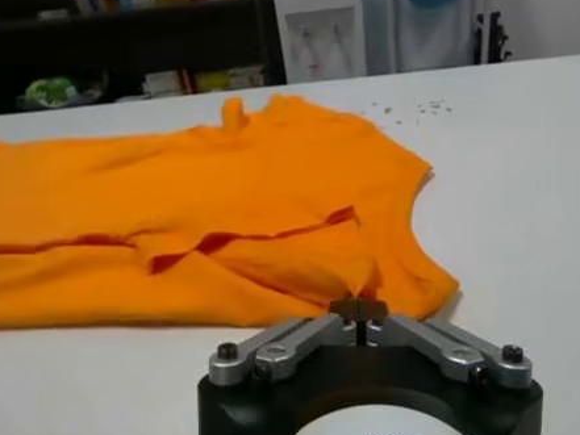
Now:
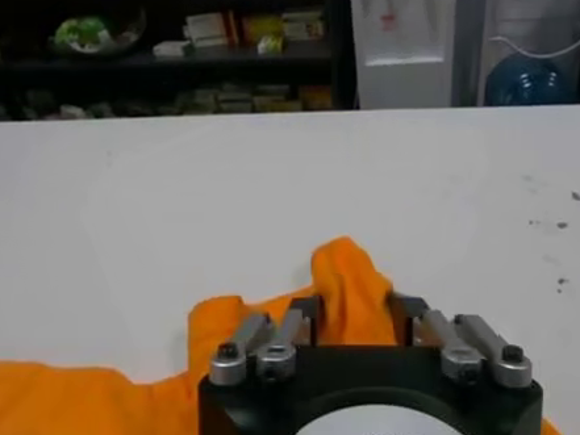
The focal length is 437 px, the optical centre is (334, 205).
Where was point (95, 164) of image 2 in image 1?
[98, 120]
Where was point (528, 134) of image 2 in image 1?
[360, 86]
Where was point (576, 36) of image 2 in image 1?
hidden
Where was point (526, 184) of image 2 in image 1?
[351, 102]
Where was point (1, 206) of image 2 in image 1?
[40, 141]
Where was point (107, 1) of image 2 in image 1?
[73, 65]
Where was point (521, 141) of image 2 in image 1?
[355, 89]
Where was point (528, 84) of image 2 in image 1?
hidden
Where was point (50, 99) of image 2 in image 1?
hidden
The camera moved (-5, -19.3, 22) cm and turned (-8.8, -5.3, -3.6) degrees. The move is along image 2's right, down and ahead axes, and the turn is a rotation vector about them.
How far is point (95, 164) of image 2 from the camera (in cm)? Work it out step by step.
Same point in image 1: (98, 120)
Lens distortion: small
With the camera's turn undone = (98, 120) rotated by (8.8, 5.3, 3.6) degrees = (147, 39)
Parallax in y = 39 - 164 = -125 px
Pixels from centre = 39 - 205 = -166 px
Depth = (focal length * move down - pixels from centre * move ahead) / parallax = (437 * (-19.3) - (-166) * 22) / (-125) = (-8434.1 - (-3652)) / (-125) = -4782.1 / (-125) = 38.3 cm
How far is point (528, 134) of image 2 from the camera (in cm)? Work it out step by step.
Same point in image 1: (360, 86)
Lens distortion: small
With the camera's turn undone = (360, 86) rotated by (8.8, 5.3, 3.6) degrees = (414, 12)
Parallax in y = 12 - 134 = -122 px
Pixels from centre = 12 - 205 = -193 px
Depth = (focal length * move down - pixels from centre * move ahead) / parallax = (437 * (-19.3) - (-193) * 22) / (-122) = (-8434.1 - (-4246)) / (-122) = -4188.1 / (-122) = 34.3 cm
